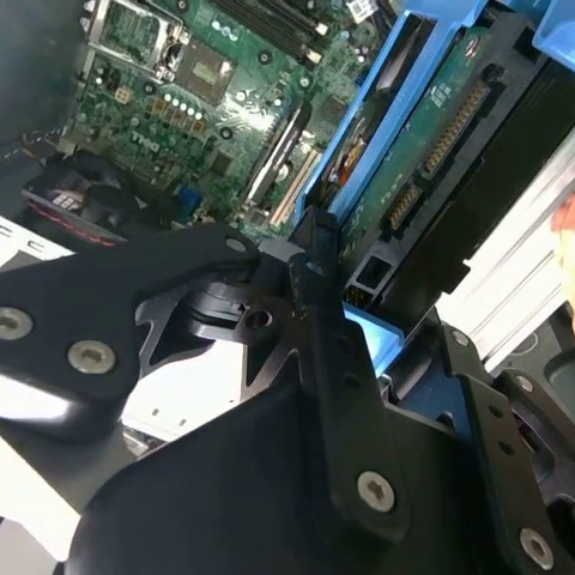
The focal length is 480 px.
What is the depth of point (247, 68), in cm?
40.1
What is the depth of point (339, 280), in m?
0.128
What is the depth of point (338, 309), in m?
0.106
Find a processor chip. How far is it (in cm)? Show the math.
Location: (205, 72)
Edge pixels: (193, 93), (217, 53)
Span in the image = sqrt((217 - 193)^2 + (93 - 53)^2) = 47 px
Actual span: about 3.9 cm
Depth = focal length * actual span / span in the image = 480 * 3.9 / 47 = 39.8 cm
